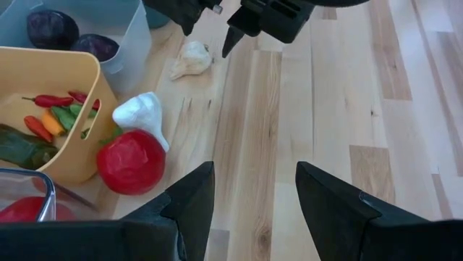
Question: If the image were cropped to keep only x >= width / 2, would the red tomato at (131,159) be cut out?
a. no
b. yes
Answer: b. yes

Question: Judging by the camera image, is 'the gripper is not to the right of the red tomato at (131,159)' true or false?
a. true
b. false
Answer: b. false

